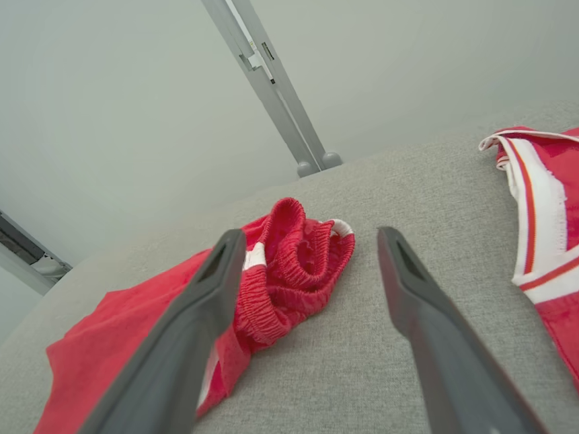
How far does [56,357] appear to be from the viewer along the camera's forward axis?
255 millimetres

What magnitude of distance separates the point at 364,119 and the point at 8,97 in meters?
0.877

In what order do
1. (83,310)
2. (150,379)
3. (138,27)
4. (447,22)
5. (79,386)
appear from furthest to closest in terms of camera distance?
(138,27)
(447,22)
(83,310)
(79,386)
(150,379)

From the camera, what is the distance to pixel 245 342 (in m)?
0.226

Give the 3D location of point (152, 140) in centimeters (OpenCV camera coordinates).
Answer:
(-33.8, -19.1, 82.6)

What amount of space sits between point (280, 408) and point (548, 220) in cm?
18.8

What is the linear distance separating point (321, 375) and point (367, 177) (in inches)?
8.58

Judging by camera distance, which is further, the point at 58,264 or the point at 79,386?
the point at 58,264

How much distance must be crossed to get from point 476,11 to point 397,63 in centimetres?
14.7

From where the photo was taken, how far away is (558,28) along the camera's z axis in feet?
1.716

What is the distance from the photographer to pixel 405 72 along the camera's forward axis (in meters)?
0.618

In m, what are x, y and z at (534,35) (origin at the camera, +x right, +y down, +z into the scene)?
(0.418, -0.310, 0.537)

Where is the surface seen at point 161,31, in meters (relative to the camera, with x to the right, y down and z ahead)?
(-0.257, -0.371, 0.657)

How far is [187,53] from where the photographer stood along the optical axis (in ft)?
2.219

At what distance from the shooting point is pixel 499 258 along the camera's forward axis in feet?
0.666

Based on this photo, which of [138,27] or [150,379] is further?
[138,27]

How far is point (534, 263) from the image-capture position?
17.3cm

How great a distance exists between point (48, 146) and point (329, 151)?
29.90 inches

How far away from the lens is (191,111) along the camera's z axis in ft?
2.490

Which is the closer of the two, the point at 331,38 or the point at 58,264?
the point at 331,38

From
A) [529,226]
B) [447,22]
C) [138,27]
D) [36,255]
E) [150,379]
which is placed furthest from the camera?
[36,255]

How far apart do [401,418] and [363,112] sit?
617 mm

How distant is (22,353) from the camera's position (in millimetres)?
455
